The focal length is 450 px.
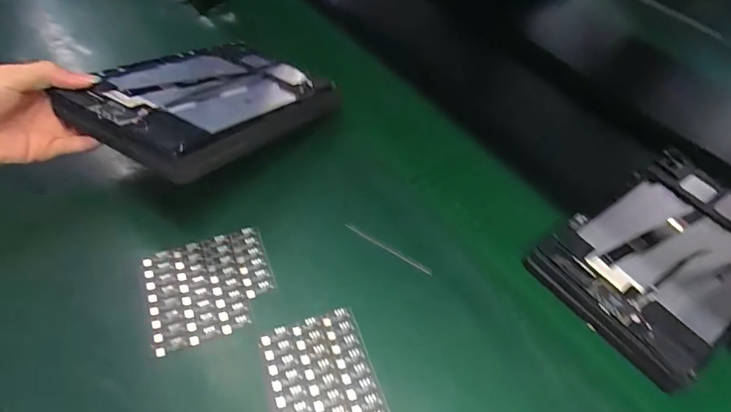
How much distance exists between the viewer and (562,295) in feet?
1.29

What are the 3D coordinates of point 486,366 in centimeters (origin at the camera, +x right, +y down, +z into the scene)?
(10.5, 13.9, 38.4)

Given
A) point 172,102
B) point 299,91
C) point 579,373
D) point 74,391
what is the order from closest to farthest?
point 74,391, point 579,373, point 172,102, point 299,91

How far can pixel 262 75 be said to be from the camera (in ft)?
1.69

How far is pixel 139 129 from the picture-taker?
363 mm

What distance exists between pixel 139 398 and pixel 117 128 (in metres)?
0.22

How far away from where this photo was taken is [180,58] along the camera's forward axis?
1.645ft

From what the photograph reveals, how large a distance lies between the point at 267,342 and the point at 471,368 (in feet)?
0.57

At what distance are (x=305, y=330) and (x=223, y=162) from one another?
159 millimetres

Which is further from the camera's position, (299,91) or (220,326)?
(299,91)

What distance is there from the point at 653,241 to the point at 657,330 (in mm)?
107

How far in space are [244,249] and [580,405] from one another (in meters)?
0.31

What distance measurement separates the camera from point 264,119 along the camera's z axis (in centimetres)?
43.4

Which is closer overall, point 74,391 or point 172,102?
point 74,391

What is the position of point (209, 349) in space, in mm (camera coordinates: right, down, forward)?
(-124, 114, 354)

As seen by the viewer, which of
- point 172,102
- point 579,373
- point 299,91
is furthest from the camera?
point 299,91

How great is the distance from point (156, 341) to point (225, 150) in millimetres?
164

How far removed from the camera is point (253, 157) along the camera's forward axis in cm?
44.1

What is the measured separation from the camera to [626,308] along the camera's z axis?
374 mm

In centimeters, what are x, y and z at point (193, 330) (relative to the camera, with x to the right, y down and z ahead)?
(-13.9, 10.1, 36.1)

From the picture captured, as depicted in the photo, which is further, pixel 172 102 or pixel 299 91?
pixel 299 91

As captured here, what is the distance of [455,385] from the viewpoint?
379 millimetres

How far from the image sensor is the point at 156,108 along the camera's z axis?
0.40m
